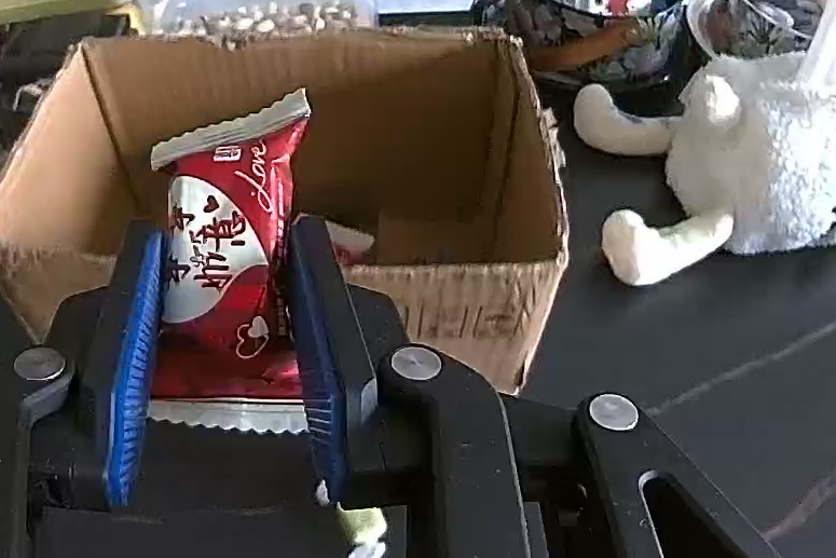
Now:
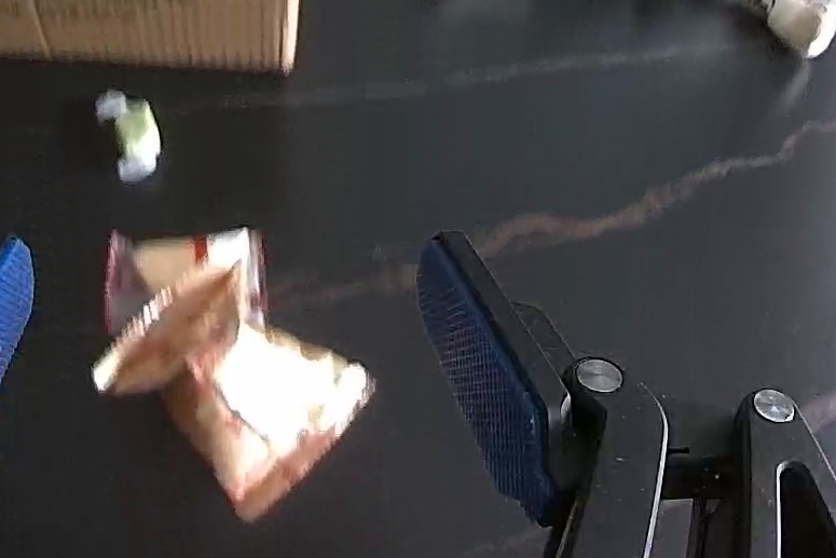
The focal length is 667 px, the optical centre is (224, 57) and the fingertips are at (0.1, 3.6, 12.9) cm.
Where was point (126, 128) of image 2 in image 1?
[355, 524]
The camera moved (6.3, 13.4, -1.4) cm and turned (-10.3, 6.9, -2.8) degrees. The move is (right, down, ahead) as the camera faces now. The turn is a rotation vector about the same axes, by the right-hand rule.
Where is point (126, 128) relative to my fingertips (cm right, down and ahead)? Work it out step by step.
Same point in image 1: (355, 524)
Lens distortion: too large to triangulate
Depth ≈ 30.3 cm
Right of the camera = (x − centre x) × depth ÷ focal length = (126 − 224) × 30.3 ÷ 667 = -4.5 cm
Down from the camera = (y − centre y) × depth ÷ focal length = (128 − 57) × 30.3 ÷ 667 = 3.2 cm
Offset = (right, down, depth) − fingertips = (-4.5, 3.2, 30.3) − (0.1, 3.6, 12.9) = (-4.6, -0.4, 17.4) cm
Between the fingers? no
